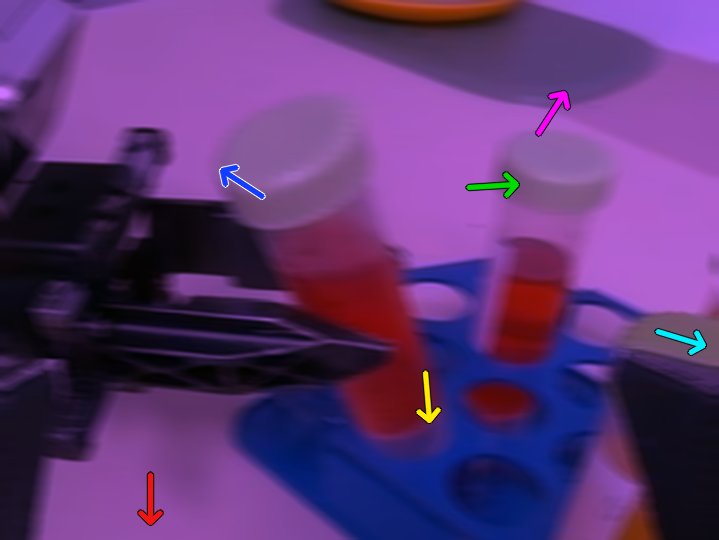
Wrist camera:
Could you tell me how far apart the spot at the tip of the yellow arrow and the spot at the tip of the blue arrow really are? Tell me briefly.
~4.2 inches

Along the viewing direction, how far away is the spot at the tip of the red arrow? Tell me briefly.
Approximately 10.4 inches.

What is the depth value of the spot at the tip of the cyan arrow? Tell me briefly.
About 6.9 inches from the camera.

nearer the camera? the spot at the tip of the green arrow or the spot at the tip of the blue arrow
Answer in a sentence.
It's the spot at the tip of the blue arrow.

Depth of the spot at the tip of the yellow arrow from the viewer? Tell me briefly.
Maybe 9.4 inches.

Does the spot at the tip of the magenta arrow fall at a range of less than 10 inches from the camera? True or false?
False.

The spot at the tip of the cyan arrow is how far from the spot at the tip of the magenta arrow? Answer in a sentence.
They're about 18.1 inches apart.

